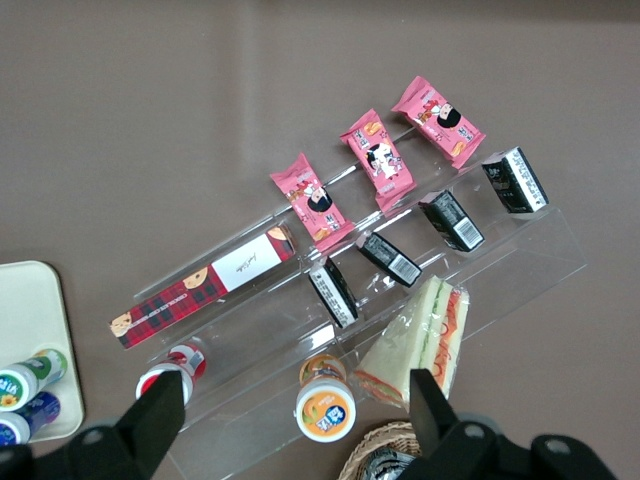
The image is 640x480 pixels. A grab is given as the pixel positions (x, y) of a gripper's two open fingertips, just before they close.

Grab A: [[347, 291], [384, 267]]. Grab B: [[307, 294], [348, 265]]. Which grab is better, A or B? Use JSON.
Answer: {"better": "B", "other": "finger_hits_object"}

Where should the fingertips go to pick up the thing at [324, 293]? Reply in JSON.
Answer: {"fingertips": [[313, 301], [353, 278]]}

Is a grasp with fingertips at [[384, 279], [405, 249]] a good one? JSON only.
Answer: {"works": true}

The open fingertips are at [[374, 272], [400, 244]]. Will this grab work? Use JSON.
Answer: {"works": true}

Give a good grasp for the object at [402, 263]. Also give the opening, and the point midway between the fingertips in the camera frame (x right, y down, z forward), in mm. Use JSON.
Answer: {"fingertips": [[371, 273], [398, 239]], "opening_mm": 51, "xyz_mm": [71, 19, 457]}

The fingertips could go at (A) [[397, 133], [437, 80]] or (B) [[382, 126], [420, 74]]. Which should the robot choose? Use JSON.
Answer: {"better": "A", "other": "off_balance"}

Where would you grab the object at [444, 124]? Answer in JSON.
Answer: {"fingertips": [[411, 147], [450, 97]]}

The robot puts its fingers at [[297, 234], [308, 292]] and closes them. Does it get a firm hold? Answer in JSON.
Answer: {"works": false, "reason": "slips"}

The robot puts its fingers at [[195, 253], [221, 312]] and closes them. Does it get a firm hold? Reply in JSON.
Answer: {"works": true}

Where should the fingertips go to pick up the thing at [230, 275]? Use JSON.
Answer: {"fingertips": [[195, 261], [221, 304]]}

